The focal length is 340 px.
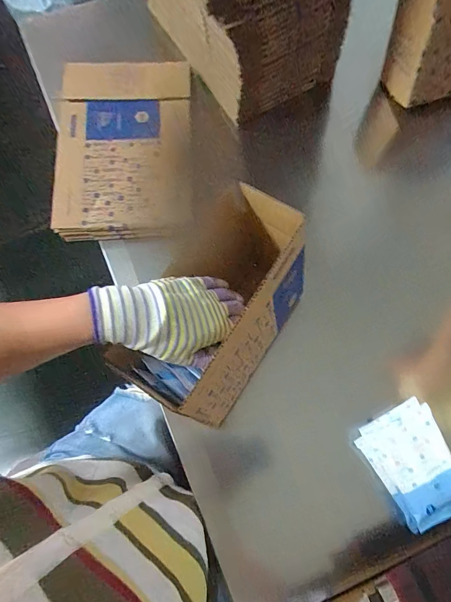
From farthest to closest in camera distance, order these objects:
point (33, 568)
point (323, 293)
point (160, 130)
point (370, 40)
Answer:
point (370, 40)
point (323, 293)
point (160, 130)
point (33, 568)

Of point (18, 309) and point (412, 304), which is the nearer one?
point (18, 309)

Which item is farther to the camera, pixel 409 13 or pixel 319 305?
pixel 319 305

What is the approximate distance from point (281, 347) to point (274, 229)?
613mm

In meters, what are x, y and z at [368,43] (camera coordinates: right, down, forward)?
(0.422, -0.715, 1.096)

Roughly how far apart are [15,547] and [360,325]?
865 mm

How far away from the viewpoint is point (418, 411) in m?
0.393

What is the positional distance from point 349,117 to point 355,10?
329 mm

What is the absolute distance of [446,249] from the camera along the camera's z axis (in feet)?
2.567

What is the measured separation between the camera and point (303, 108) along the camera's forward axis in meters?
0.732

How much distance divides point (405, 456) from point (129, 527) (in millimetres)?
324

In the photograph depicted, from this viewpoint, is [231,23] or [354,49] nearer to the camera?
[231,23]

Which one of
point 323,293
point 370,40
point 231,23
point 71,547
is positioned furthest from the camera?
point 370,40

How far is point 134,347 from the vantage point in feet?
1.079

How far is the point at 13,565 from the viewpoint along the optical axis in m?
0.205

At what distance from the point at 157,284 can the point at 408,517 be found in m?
0.415

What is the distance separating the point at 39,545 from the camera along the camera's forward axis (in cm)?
22.9

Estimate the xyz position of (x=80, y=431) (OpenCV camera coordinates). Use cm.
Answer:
(-22.1, 20.8, 53.7)

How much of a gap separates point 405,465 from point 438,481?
43 mm

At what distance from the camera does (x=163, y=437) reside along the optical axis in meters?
0.507

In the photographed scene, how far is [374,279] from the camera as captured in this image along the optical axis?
0.891 meters

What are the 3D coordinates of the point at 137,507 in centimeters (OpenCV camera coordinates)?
(-9.6, 22.9, 35.8)

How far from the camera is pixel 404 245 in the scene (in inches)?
32.93
